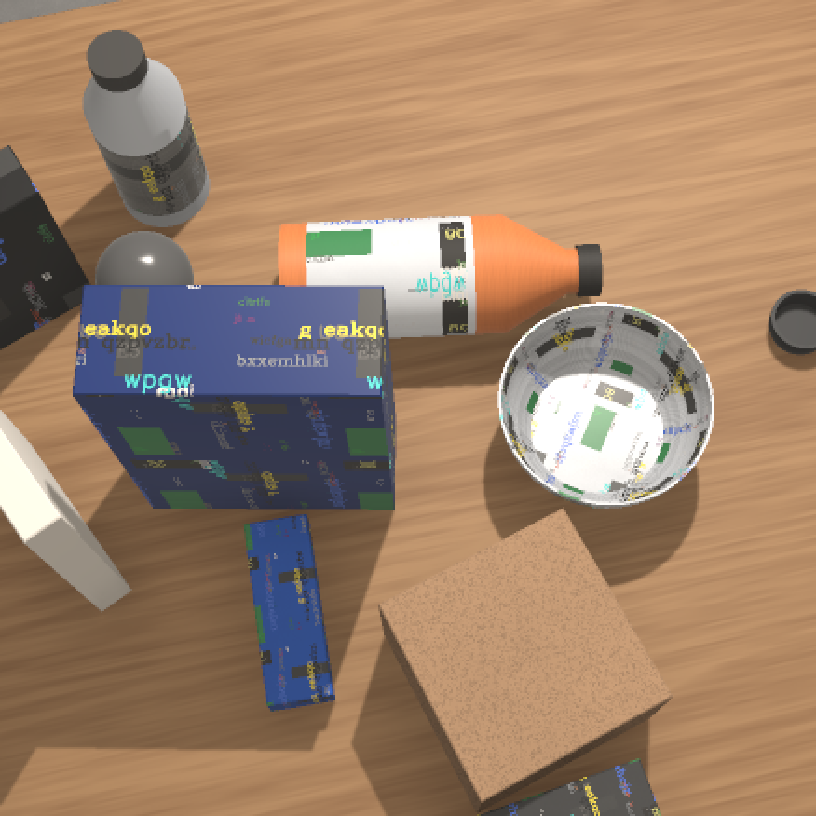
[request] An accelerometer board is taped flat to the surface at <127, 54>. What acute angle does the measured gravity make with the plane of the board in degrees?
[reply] 90°
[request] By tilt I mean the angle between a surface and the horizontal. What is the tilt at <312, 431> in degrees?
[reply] 90°
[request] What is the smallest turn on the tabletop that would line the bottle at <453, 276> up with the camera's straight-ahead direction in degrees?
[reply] 89°
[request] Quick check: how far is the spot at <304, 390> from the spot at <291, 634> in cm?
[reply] 18 cm
